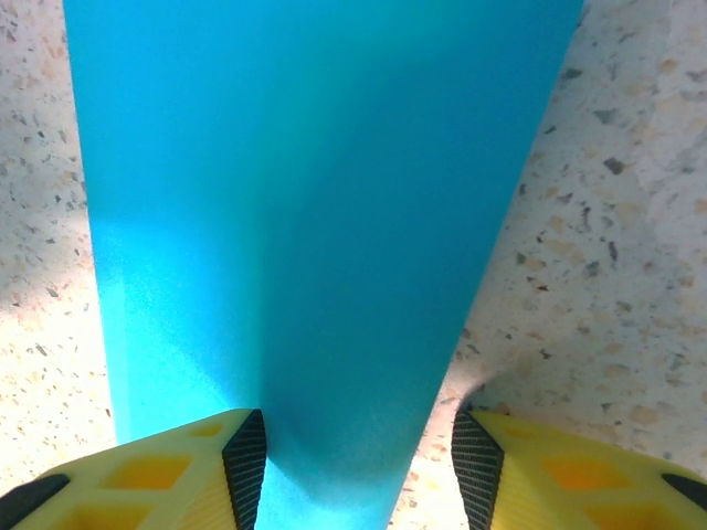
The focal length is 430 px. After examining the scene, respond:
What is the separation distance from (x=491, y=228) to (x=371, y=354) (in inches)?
1.43

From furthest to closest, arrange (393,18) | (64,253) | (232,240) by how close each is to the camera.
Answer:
(64,253) → (232,240) → (393,18)

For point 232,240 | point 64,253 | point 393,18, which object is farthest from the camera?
point 64,253

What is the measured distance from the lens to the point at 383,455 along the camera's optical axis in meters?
0.101

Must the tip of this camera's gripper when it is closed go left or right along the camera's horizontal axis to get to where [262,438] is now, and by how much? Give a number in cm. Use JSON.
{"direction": "left", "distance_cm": 2.1}

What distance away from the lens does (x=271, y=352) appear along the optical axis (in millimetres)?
100

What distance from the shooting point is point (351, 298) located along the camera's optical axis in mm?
87

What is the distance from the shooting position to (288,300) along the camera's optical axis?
9.3 centimetres

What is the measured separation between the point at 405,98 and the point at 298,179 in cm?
2.5

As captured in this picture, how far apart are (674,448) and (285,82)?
0.313ft

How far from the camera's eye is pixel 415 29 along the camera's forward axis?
6.6 cm

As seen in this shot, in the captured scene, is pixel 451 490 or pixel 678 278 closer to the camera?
pixel 678 278

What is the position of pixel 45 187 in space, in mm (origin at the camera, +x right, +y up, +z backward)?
(-78, 21, -108)

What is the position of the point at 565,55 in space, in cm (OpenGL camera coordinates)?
(3.0, 3.0, -6.1)

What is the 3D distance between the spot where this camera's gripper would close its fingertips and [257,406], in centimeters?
3.0

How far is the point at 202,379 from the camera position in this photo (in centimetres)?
11.4

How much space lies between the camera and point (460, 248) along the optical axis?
0.251 feet

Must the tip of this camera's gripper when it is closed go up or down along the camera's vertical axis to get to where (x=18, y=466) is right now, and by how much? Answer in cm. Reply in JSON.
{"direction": "down", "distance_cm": 4.7}

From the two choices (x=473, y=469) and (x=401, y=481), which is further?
(x=401, y=481)

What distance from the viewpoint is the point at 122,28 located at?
8.4cm

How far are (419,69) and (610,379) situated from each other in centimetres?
6.3

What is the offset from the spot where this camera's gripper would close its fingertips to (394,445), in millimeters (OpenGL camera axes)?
(8, -6, -6)

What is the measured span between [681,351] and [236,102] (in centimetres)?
8.8

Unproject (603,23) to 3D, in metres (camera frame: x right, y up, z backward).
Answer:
(0.034, 0.033, -0.058)

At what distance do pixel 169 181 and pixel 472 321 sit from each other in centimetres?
7.0

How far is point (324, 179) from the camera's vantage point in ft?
0.263

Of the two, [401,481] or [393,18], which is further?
[401,481]
